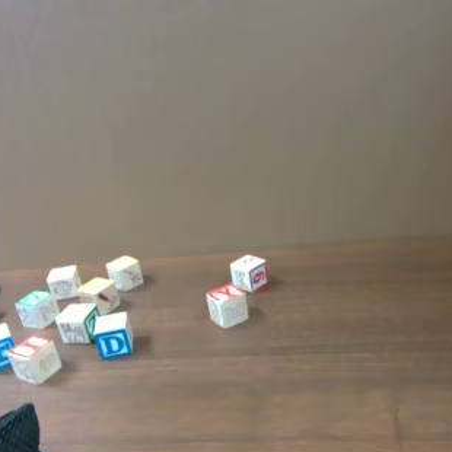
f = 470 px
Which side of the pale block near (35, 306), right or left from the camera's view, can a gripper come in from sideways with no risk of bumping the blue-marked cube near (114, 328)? left
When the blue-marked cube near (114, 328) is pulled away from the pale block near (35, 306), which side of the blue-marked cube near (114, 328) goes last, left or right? left
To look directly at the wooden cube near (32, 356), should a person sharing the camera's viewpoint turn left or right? left
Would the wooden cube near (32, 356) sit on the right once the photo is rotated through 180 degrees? yes
